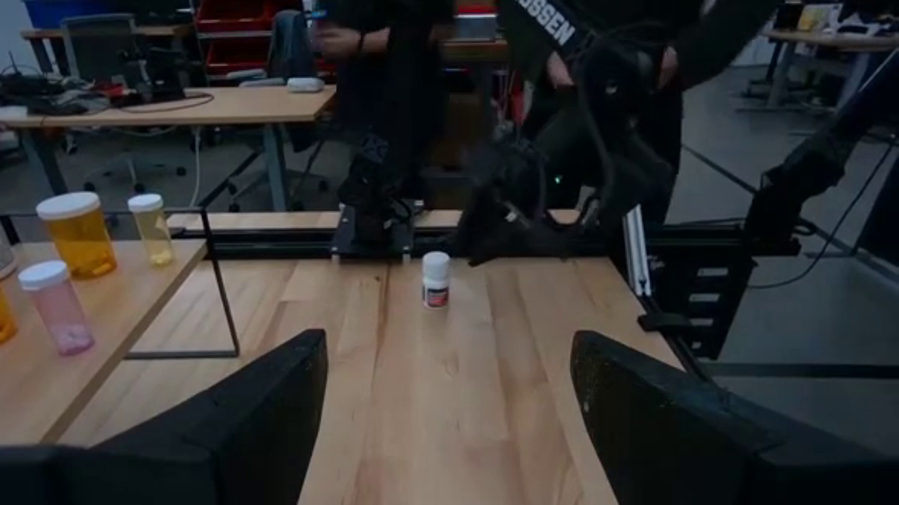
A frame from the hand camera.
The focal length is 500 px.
From the tips of the fingers, how far is it to the pink vial at (45, 279) (inches)? Reply in plain English.
Straight-line range from the fingertips to the pink vial at (45, 279): 12.6 inches.
How far is the small yellow vial at (71, 215) in front of your fingers, counting only the direction they point (inches)? Answer in a sentence.
The forward distance from the fingertips along the gripper's axis to the small yellow vial at (71, 215) is 11.9 inches.
Sideways move to line up with the small yellow vial at (71, 215), please. (Unit: inches) Answer in a sentence.
The lateral shift required before the jaws line up with the small yellow vial at (71, 215) is 11.7 inches left.
